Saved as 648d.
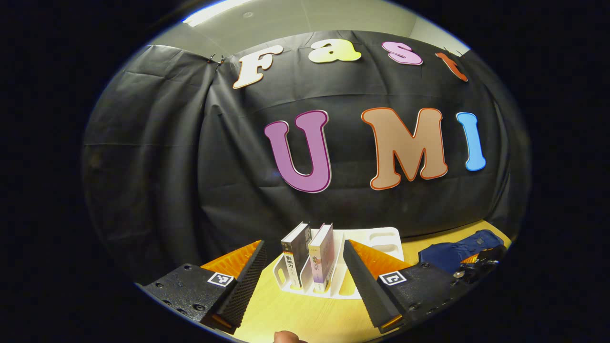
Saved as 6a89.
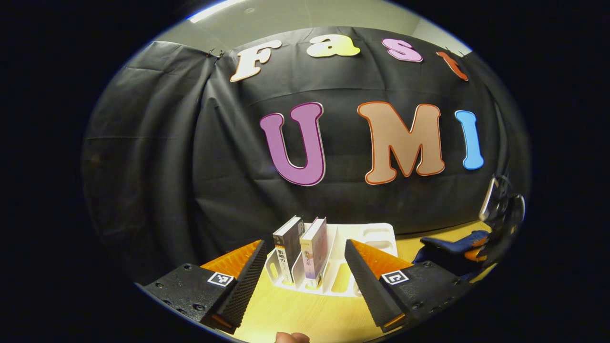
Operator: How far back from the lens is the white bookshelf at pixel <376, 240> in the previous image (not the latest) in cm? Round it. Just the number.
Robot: 37
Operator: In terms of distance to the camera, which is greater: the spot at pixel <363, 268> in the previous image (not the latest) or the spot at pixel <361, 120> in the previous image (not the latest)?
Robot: spot at pixel <361, 120> in the previous image (not the latest)
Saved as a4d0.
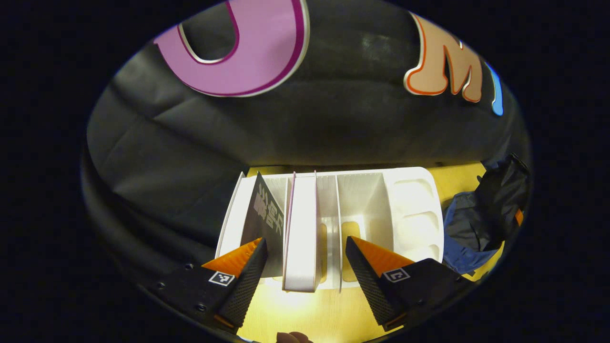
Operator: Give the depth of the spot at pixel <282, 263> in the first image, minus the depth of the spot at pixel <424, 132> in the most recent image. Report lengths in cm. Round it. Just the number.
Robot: 12
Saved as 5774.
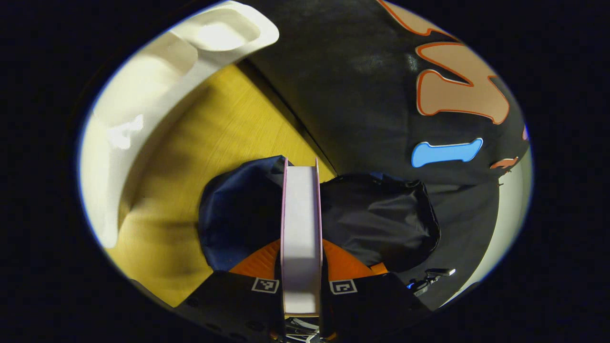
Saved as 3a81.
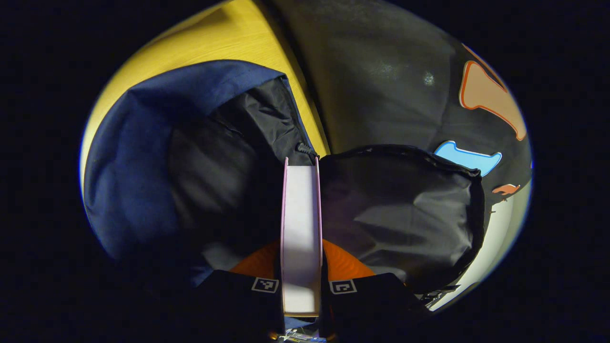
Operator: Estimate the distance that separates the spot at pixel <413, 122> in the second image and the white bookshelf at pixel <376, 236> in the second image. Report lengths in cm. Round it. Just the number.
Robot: 43
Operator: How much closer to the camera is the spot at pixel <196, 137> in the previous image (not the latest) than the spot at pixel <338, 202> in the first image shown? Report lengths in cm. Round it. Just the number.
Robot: 34
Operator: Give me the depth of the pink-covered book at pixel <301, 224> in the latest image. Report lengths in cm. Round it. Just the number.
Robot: 11
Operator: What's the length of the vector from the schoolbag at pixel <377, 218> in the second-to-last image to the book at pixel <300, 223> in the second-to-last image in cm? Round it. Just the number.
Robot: 16
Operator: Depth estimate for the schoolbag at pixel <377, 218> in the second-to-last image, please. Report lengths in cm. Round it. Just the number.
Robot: 21
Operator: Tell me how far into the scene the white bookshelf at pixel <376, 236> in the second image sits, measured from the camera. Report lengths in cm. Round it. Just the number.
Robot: 37
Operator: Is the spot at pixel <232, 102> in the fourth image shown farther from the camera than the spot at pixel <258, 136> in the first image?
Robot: No
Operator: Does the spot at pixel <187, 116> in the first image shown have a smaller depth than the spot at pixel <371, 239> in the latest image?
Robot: No
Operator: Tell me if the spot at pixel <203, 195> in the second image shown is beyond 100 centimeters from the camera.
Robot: No
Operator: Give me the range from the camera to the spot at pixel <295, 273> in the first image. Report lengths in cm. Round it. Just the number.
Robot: 34
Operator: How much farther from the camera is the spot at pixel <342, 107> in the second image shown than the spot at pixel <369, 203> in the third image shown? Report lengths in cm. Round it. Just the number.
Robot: 15
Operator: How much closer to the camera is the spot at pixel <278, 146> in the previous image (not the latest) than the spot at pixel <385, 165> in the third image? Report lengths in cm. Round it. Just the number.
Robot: 7
